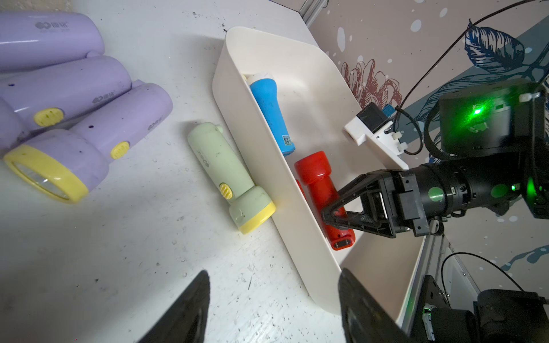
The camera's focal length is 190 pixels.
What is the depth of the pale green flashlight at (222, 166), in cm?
19.5
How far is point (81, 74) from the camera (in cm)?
16.0
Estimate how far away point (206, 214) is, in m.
0.21
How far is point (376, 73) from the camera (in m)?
0.57
